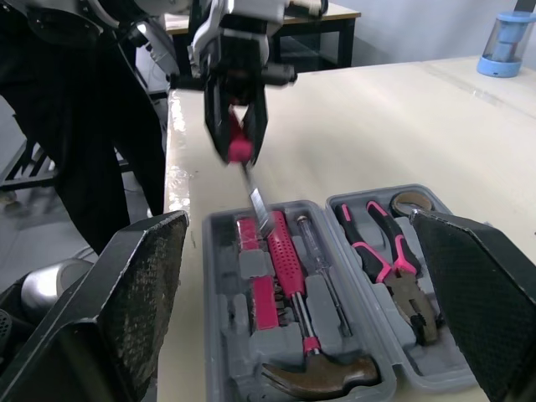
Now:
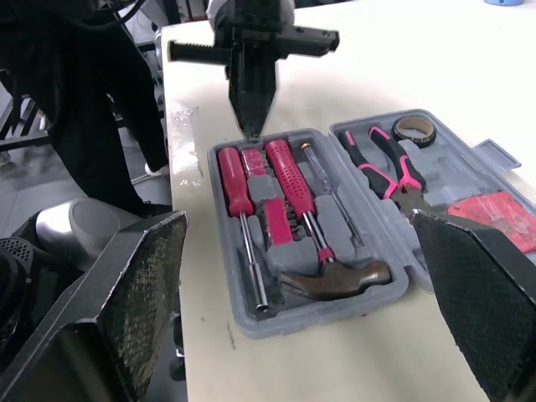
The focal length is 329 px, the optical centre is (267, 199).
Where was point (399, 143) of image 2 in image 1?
[396, 220]
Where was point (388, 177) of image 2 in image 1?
[381, 259]
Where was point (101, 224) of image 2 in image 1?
hidden
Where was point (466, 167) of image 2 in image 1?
hidden
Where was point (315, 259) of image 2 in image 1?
[300, 349]
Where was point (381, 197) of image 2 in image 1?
[374, 280]
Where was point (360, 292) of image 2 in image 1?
[344, 394]
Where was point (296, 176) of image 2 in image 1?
[289, 252]
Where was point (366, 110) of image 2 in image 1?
[363, 182]
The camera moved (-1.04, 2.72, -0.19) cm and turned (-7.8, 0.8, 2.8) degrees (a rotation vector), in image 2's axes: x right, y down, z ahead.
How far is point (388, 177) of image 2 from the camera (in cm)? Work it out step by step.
Same point in image 1: (381, 259)
Lens distortion: small
With the camera's turn undone = (381, 259) rotated by (7.8, -0.8, -2.8) degrees = (376, 208)
Parallax in y = 208 - 177 = 31 px
Pixels from centre = 208 - 199 = 9 px
Depth = (focal length × move down - pixels from centre × move ahead) / parallax = (329 × 2.72 - 9 × (-0.19)) / 31 = (894.88 - (-1.71)) / 31 = 896.59 / 31 = 28.9 cm
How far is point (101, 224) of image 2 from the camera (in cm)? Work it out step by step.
Same point in image 1: hidden, so can't triangulate
Estimated depth ≈ 38.2 cm
